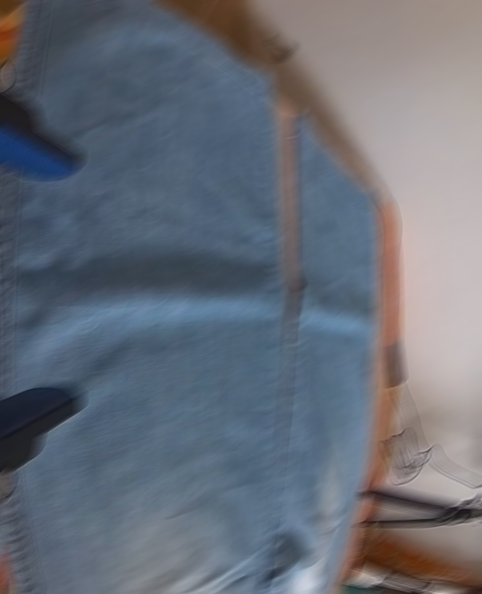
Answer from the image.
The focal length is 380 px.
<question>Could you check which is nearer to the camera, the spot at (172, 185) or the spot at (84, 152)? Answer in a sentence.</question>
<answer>Of the spot at (172, 185) and the spot at (84, 152), the camera is closer to the spot at (84, 152).</answer>
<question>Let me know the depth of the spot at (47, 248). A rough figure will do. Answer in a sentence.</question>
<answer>Relative to the camera, the spot at (47, 248) sits at a depth of 16 centimeters.</answer>
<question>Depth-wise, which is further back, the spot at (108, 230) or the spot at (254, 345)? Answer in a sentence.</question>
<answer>Of the spot at (108, 230) and the spot at (254, 345), the one sitting further away is the spot at (254, 345).</answer>
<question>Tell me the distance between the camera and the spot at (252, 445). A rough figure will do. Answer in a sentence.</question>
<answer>The estimated depth of the spot at (252, 445) from the camera is 28 centimeters.</answer>
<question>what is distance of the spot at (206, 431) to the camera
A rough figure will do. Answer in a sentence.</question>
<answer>The spot at (206, 431) is at a depth of 24 centimeters.</answer>
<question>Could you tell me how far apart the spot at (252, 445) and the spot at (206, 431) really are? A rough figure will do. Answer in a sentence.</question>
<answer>The spot at (252, 445) and the spot at (206, 431) are 6 centimeters apart.</answer>
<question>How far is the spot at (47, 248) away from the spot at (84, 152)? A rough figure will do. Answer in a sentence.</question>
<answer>As the crow flies, the spot at (47, 248) to the spot at (84, 152) is 6 centimeters.</answer>
